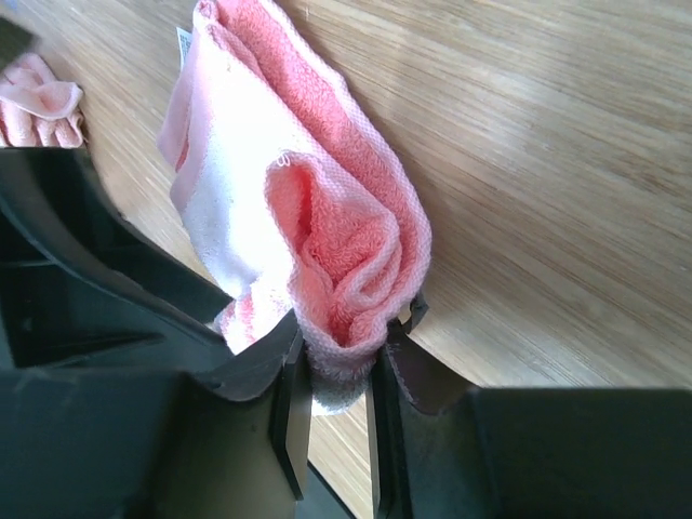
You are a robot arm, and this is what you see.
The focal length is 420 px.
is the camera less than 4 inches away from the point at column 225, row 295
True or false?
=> False
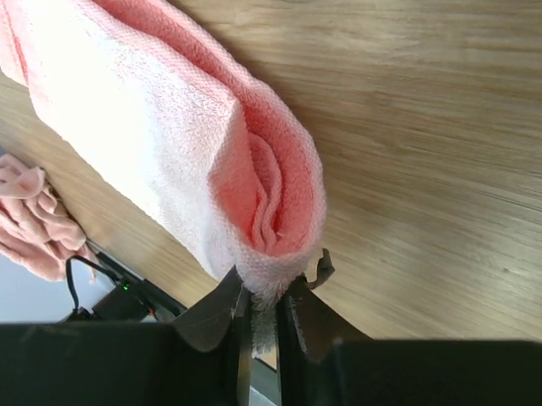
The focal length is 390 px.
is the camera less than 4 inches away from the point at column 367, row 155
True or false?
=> False
